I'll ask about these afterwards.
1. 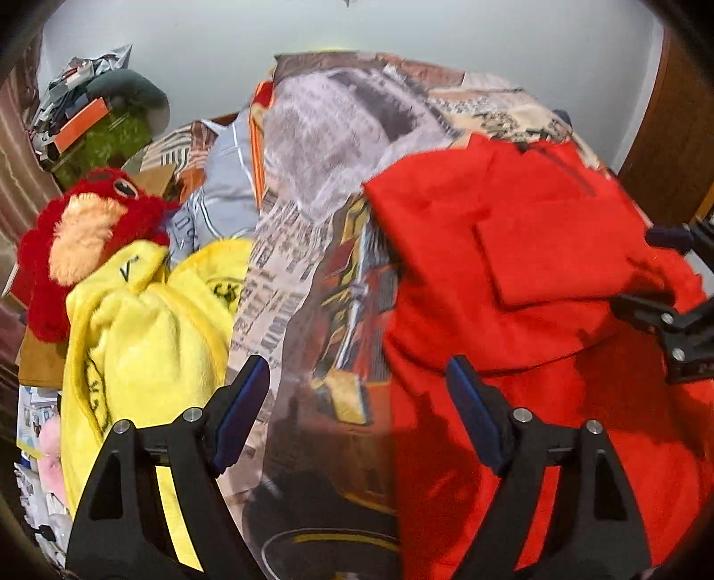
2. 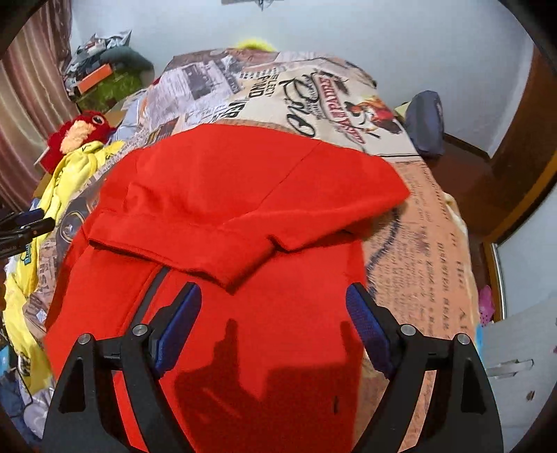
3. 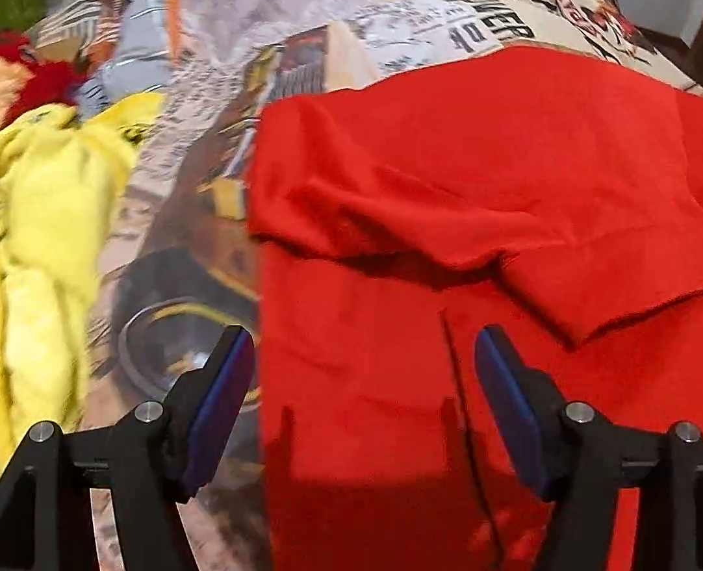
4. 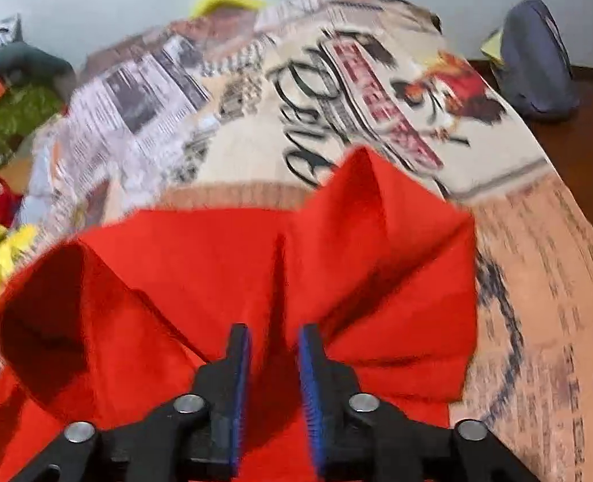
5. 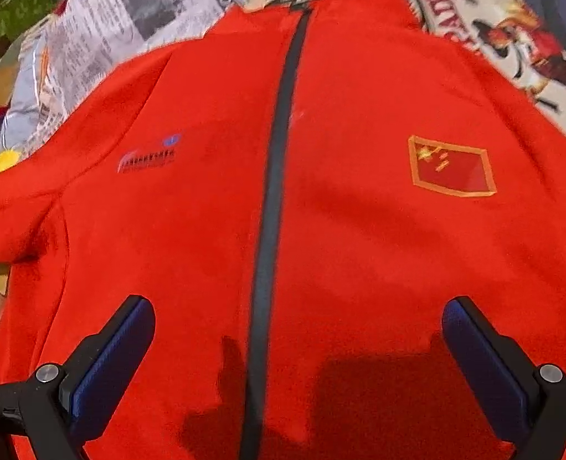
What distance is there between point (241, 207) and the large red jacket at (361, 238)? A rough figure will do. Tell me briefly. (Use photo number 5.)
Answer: About 7 centimeters.
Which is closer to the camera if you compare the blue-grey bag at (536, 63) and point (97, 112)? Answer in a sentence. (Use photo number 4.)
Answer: Point (97, 112) is in front.
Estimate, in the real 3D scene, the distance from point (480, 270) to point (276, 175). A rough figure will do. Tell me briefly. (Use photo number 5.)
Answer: Straight line: 13 centimeters.
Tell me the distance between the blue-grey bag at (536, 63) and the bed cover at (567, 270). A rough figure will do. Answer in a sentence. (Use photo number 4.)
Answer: I get 119 centimeters.
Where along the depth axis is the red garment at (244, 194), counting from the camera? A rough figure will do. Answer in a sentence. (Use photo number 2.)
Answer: It's roughly 25 centimeters from the lens.
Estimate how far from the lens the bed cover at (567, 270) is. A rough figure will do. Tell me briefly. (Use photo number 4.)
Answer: Depth: 21 centimeters.
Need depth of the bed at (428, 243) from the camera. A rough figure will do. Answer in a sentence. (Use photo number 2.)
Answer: I'd estimate 21 centimeters.
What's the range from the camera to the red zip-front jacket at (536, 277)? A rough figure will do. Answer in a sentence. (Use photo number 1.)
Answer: It's roughly 19 centimeters from the lens.
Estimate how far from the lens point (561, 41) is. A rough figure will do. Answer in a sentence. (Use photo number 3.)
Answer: Its depth is about 30 centimeters.
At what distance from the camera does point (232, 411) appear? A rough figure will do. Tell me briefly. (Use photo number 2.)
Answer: 11 centimeters from the camera.
